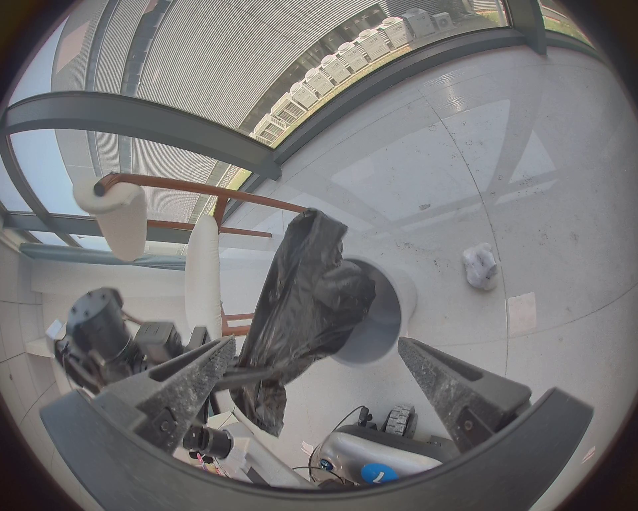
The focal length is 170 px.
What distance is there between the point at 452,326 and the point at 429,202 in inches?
13.77

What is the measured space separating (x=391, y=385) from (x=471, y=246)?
0.488m

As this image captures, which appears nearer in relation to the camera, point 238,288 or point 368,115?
point 368,115

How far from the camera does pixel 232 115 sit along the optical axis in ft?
2.053

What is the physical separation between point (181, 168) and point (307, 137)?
0.821m

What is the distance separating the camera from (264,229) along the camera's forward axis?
99.7 cm

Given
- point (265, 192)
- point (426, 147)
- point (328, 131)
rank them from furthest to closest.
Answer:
point (265, 192), point (328, 131), point (426, 147)

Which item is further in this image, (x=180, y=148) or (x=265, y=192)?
(x=265, y=192)

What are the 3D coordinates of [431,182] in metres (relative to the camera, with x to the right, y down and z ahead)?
(0.335, -0.217, 0.424)

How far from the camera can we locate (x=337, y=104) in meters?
0.581

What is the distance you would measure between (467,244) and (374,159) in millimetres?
407

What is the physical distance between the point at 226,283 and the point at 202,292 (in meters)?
1.225

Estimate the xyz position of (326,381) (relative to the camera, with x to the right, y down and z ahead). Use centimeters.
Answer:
(4.1, 52.4, 63.3)

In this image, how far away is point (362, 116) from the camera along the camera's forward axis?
1.883ft

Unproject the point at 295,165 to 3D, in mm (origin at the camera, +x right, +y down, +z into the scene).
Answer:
(-111, -470, 826)

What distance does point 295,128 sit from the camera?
75.4 centimetres

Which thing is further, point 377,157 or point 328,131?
point 328,131

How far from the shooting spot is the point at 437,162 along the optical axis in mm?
407

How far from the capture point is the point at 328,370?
2.066 ft

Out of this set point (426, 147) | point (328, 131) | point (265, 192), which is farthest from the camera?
point (265, 192)

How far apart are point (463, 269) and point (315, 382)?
28.55 inches

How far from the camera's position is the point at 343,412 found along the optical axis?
56.5 cm

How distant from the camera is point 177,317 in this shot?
2.331 metres
